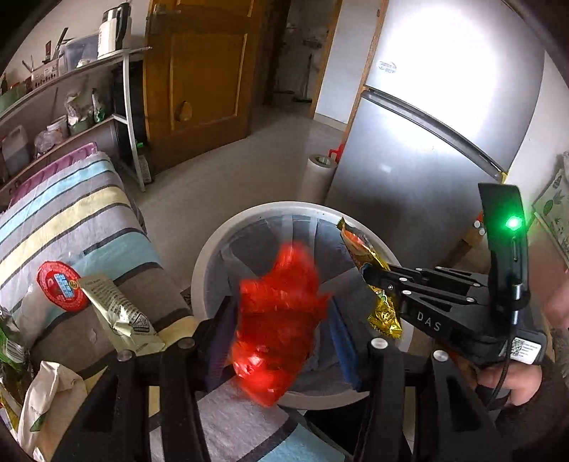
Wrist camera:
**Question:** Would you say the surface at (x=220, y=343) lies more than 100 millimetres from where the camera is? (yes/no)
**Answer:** no

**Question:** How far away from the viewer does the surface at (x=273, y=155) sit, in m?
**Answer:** It's roughly 1.391 metres from the lens.

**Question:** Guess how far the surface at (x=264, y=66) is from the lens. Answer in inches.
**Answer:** Approximately 78.1 inches.

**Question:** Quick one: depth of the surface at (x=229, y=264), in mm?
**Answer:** Approximately 257 millimetres.

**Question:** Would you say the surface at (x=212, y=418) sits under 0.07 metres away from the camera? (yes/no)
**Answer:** no

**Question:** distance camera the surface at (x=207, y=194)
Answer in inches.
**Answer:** The camera is 39.6 inches from the surface at (x=207, y=194).

